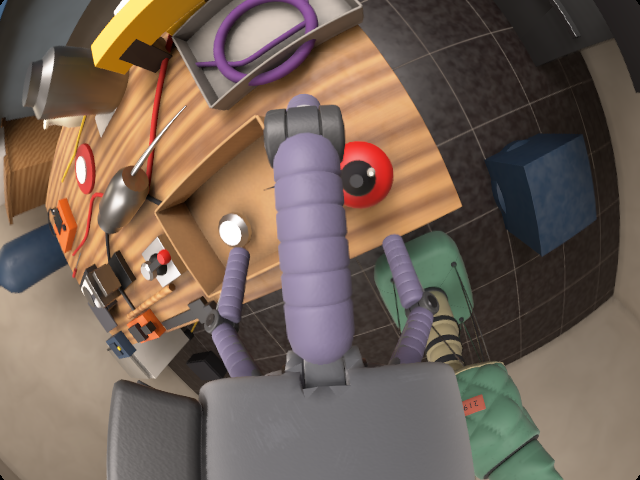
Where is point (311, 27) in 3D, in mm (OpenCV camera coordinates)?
(-14, -338, 275)

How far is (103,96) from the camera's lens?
35.2 centimetres

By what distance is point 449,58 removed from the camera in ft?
2.595

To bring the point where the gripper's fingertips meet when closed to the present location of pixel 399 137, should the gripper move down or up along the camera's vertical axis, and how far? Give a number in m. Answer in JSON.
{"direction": "up", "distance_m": 0.152}

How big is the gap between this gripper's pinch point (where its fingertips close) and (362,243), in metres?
0.314

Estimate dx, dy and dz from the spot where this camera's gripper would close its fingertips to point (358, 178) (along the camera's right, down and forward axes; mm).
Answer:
(38, -39, 74)

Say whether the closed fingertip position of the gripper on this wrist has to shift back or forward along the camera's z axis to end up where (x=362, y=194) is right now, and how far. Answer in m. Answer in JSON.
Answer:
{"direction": "forward", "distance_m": 0.094}

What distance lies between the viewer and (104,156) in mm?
499

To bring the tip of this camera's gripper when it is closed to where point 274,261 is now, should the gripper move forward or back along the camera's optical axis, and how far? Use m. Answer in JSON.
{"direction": "forward", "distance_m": 0.249}

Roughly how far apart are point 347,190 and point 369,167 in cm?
3.1

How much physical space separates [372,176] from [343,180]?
1.17 inches

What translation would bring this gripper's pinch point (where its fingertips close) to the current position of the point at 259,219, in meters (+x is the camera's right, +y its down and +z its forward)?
(-0.111, -0.023, 0.312)

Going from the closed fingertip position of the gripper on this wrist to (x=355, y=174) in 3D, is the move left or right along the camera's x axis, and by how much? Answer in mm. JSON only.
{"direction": "right", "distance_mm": 35}

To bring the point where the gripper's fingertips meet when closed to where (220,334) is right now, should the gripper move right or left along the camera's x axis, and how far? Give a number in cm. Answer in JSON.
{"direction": "left", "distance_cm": 4.6}

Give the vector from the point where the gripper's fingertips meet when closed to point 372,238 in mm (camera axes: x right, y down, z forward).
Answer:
(99, 13, 295)

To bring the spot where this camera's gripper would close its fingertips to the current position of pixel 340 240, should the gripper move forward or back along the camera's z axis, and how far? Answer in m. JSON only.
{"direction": "back", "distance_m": 0.089}

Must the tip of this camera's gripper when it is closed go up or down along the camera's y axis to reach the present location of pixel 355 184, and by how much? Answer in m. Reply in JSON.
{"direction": "up", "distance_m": 0.034}

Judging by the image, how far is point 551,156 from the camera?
55.7 centimetres

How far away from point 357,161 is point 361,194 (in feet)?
0.105

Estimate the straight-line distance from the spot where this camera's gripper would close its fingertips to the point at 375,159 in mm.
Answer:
133
